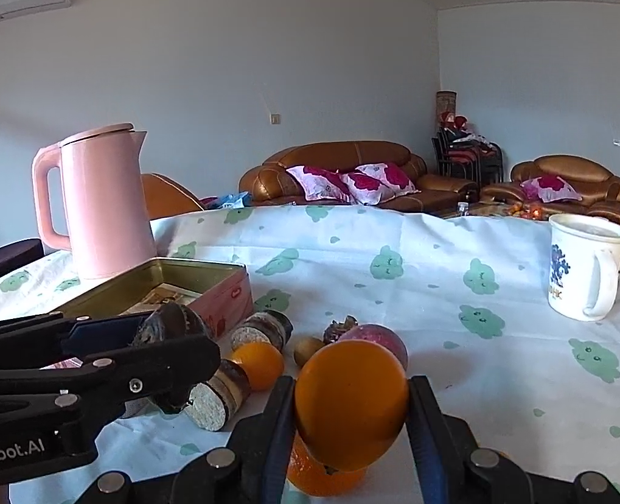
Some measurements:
How far does the surface at (417, 150) sit from the surface at (258, 458)? -> 14.9 ft
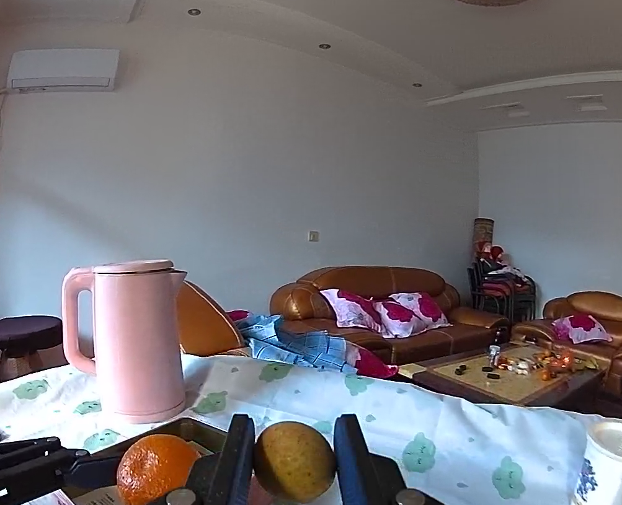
How far does the surface at (487, 209) sit from the surface at (276, 166)? -> 9.5 ft
